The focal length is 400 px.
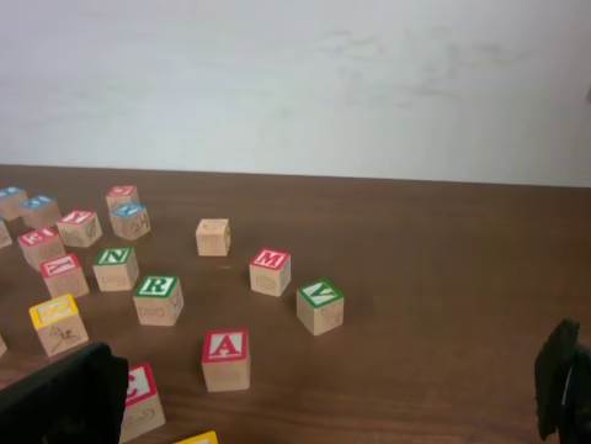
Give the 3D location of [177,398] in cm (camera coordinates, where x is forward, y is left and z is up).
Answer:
(28.5, 8.3, -12.5)

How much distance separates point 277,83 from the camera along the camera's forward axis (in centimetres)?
56.4

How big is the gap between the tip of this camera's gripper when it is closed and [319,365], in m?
0.225

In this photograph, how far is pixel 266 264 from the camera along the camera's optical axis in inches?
14.58

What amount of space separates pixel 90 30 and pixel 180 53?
0.419ft

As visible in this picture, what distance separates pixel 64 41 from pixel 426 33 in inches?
19.68

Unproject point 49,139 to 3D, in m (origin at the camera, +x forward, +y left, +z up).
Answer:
(0.650, 0.392, 0.131)

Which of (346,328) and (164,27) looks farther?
(164,27)

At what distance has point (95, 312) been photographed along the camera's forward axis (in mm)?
364

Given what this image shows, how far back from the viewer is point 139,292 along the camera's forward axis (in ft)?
1.114

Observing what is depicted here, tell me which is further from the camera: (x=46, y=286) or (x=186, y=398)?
(x=46, y=286)

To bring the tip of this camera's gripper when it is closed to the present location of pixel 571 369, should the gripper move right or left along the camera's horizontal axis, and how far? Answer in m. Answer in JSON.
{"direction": "right", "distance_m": 0.053}

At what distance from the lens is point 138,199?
52.2cm

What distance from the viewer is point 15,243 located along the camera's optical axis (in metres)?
0.469

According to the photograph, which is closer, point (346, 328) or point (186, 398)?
point (186, 398)

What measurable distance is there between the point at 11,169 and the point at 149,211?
0.311 metres

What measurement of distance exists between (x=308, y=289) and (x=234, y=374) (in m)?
0.093

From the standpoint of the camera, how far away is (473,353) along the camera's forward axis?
0.314 metres

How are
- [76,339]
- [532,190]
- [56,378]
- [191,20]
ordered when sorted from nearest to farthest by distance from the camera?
[56,378]
[76,339]
[191,20]
[532,190]

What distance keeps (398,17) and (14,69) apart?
557 mm

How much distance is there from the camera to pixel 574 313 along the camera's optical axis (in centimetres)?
35.0

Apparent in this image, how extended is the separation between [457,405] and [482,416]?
0.017 meters

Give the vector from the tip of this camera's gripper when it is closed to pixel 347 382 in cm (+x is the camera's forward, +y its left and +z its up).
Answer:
(19.7, -3.5, -8.3)

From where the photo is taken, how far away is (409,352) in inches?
12.45

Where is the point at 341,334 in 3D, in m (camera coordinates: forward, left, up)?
(0.334, -0.039, -0.094)

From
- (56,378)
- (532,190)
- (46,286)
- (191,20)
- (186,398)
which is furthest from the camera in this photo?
(532,190)

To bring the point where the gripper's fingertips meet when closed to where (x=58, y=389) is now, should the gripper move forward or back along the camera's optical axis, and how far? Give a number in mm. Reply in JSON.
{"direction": "back", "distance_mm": 23}
